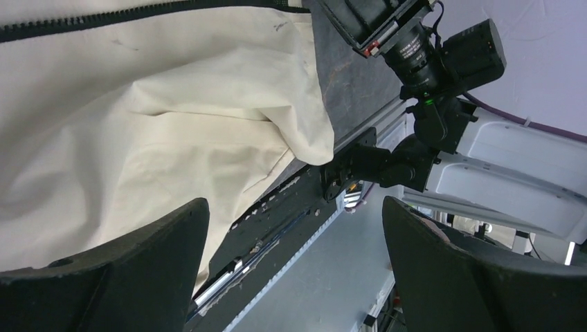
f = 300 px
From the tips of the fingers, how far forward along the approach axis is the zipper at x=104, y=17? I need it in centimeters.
around 11.8 centimeters

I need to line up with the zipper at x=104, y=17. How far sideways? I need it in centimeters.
12.3 centimeters to the left

